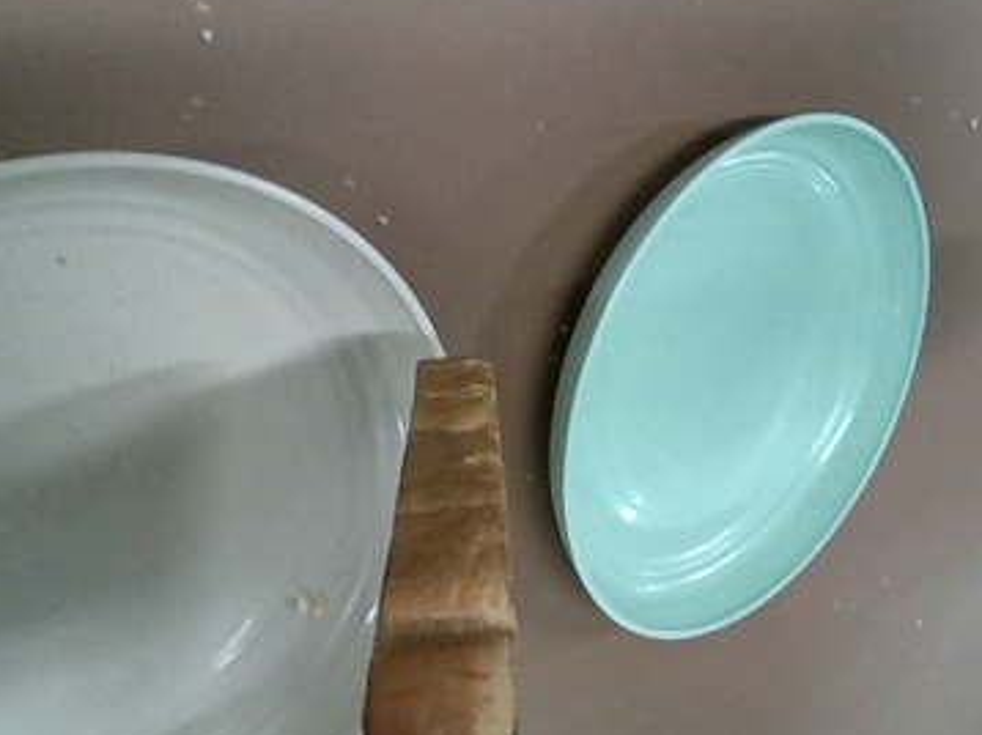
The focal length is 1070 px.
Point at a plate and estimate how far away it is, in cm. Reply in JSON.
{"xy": [744, 341], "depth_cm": 41.0}
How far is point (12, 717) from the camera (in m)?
0.256
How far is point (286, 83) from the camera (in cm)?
25.8
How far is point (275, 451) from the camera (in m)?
0.284
